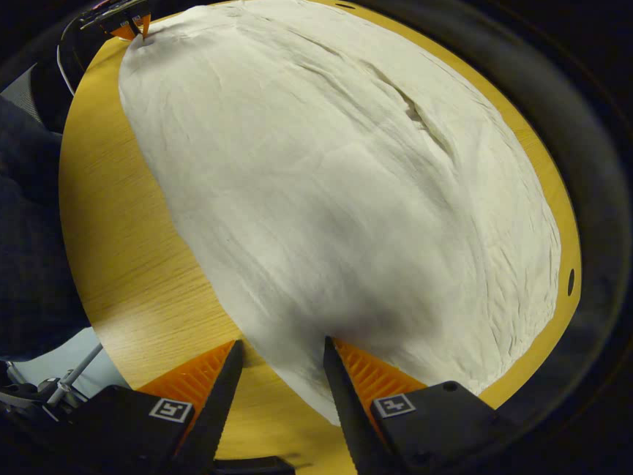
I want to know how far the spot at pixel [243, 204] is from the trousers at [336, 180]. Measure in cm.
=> ~6.0 centimetres.
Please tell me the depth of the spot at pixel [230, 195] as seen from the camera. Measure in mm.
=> ~136 millimetres.
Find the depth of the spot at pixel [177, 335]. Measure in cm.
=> ~12.4 centimetres.
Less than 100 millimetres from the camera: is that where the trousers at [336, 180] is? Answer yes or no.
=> No.
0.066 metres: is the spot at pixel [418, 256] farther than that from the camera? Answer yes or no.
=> Yes.
